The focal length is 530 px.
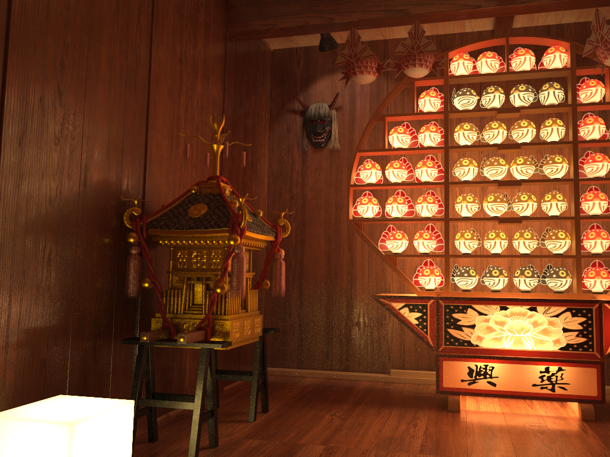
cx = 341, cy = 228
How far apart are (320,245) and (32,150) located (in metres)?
2.34

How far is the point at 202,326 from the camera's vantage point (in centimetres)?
226

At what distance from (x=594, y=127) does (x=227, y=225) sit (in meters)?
2.15

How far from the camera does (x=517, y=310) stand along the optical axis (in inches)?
114

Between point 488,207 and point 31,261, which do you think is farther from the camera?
point 488,207

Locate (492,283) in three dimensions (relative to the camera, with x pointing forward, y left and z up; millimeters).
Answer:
(3070, -877, -321)

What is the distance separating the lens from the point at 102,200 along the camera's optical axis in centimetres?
222

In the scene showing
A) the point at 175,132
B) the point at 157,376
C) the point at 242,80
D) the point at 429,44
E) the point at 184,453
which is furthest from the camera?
the point at 242,80

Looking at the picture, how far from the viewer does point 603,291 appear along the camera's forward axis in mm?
3507

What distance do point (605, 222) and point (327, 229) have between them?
1.93 m

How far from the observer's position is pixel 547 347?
2856 mm

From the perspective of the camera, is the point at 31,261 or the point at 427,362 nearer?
the point at 31,261

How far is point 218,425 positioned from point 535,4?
283cm

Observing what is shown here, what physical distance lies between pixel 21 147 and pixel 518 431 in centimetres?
241

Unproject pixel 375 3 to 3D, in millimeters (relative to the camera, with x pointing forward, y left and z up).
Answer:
(3192, -204, 1363)

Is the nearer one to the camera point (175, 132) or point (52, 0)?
point (52, 0)

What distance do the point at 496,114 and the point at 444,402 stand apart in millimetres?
1756

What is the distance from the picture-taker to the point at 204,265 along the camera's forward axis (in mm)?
2384

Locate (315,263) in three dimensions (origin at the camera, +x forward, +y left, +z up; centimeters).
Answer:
(397, 20, -26)

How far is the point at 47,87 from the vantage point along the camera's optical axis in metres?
1.93

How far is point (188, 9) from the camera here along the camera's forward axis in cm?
294

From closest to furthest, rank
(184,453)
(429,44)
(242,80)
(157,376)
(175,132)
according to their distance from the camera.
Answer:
(184,453), (157,376), (175,132), (429,44), (242,80)

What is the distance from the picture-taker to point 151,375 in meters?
2.25
